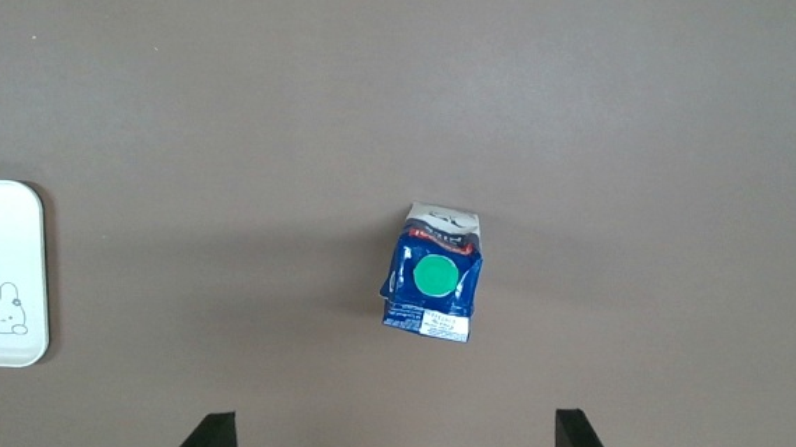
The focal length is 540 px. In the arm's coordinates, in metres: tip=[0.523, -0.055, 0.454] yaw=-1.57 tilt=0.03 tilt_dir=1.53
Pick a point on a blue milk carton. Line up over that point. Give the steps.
Blue milk carton: pixel (430, 284)
Where the gripper would land: (425, 261)
Error right in the picture: about 0.004 m
Error up in the picture: about -0.017 m
Picture right, in the arm's axes = (cos(yaw), sin(yaw)) = (cos(-1.57), sin(-1.57)) = (0.001, -1.000)
Picture up, in the arm's axes = (-sin(yaw), cos(yaw)) = (1.000, 0.001)
Move = error right * picture right + error up * picture up = 0.004 * (0.001, -1.000) + (-0.017) * (1.000, 0.001) = (-0.017, -0.004) m
New position = tip + move = (0.523, -0.055) + (-0.017, -0.004) = (0.506, -0.059) m
Length of the move = sqrt((-0.017)^2 + (-0.004)^2) = 0.017 m
Lined up already (within 0.02 m)? 0.017 < 0.02, so yes
